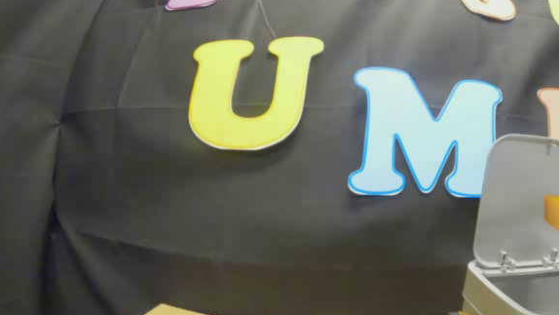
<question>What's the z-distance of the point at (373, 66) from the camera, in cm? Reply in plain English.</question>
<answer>Approximately 77.1 centimeters.</answer>
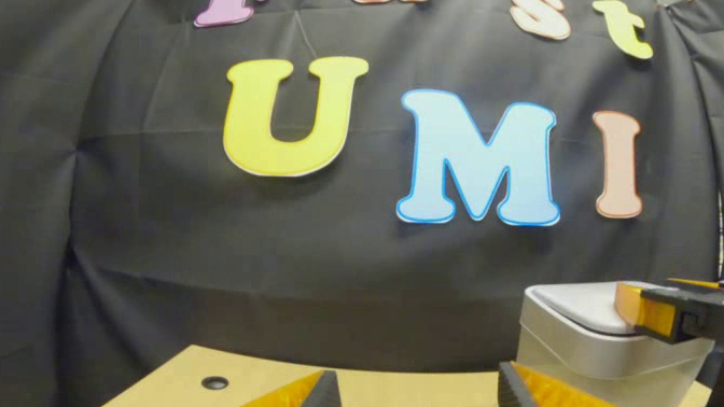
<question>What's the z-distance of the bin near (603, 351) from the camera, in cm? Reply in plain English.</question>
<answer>Approximately 23.0 centimeters.</answer>
